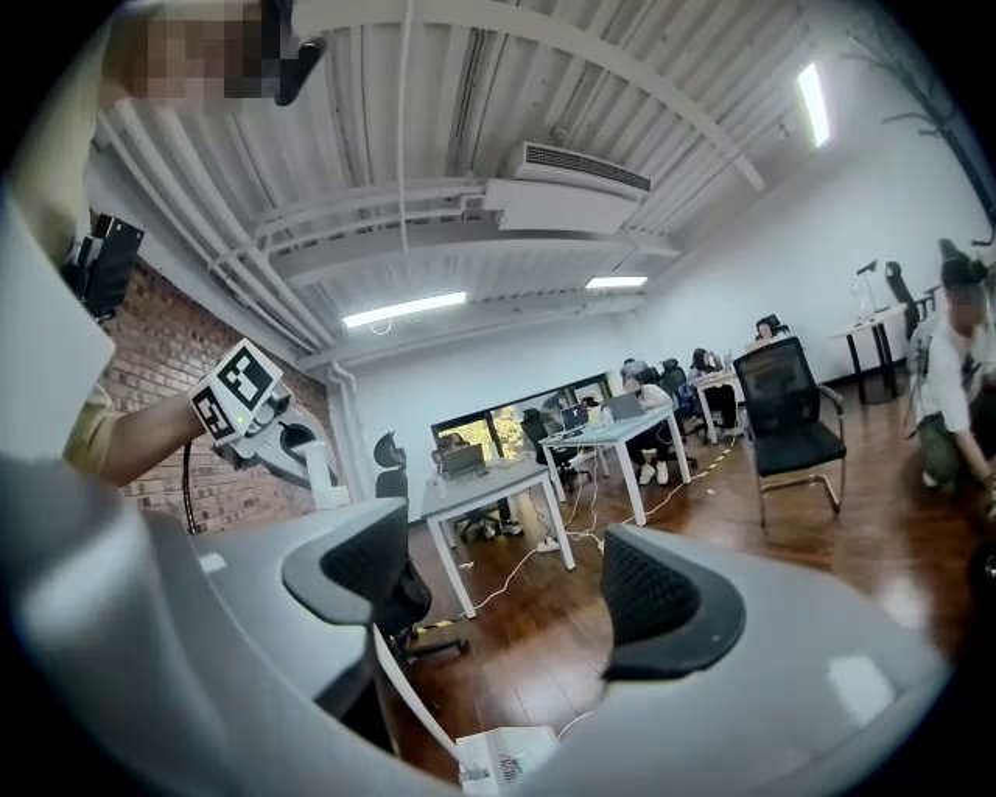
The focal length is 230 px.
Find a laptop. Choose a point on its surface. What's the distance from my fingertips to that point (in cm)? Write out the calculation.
Where the fingertips would meet: pixel (486, 500), depth ≈ 10.7 cm
Laptop: pixel (464, 461), depth ≈ 197.9 cm
Ahead = object depth - fingertip depth = 197.9 - 10.7 = 187.2 cm
Right of the fingertips ≈ -31.1 cm
Down from the fingertips ≈ 56.6 cm
Total distance = √(ahead² + right² + down²) = √(187.2² + (-31.1)² + 56.6²) = 198.0 cm
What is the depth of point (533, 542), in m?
1.812
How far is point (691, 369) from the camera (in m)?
2.457
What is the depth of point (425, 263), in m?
2.302
